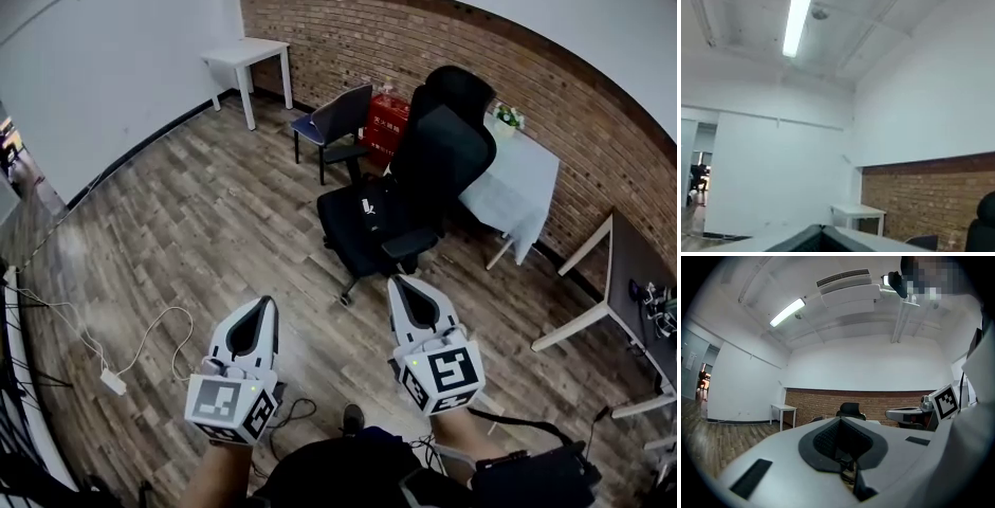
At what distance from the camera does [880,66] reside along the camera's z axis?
2.81 meters

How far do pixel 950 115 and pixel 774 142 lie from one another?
97.58 inches

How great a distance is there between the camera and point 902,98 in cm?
221.5

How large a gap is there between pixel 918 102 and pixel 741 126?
259.7 centimetres

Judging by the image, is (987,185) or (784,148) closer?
(987,185)

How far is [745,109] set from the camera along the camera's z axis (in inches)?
111.63

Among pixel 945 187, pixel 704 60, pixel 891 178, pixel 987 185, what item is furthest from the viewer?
pixel 704 60

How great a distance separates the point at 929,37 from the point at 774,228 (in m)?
3.35

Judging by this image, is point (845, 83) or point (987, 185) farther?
point (845, 83)

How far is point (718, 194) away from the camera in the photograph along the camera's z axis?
2376 mm

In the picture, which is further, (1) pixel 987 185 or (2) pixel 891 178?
(2) pixel 891 178

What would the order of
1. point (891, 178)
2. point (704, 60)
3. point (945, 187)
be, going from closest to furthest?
point (945, 187), point (891, 178), point (704, 60)

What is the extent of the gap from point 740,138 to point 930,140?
8.766 ft

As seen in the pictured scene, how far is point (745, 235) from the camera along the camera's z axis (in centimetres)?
235.1

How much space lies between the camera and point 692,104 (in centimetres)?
255.3

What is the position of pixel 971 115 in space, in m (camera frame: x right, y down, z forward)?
(1.089, -0.096, 1.349)

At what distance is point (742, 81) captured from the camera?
293.5cm

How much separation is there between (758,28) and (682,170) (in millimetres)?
3830

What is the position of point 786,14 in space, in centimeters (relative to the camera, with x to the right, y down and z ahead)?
(-69.0, -157.4, 231.3)

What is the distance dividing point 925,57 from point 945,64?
31.1cm

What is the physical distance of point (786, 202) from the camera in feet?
8.88

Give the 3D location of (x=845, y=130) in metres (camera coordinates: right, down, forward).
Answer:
(0.135, 0.076, 3.347)

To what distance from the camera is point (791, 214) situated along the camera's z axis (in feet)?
8.80
